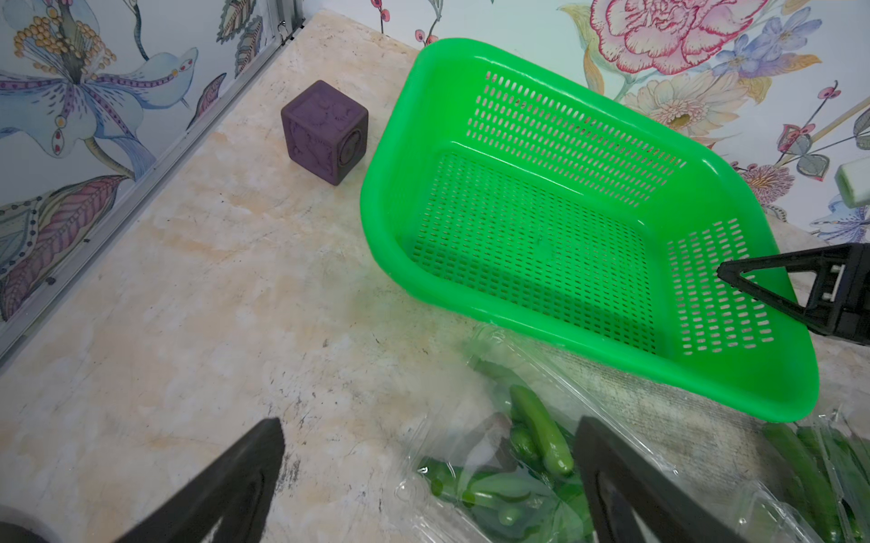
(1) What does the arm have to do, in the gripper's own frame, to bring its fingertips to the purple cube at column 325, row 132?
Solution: 0.092 meters left, 0.064 meters up, 0.225 meters forward
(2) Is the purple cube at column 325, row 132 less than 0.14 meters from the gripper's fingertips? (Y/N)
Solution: N
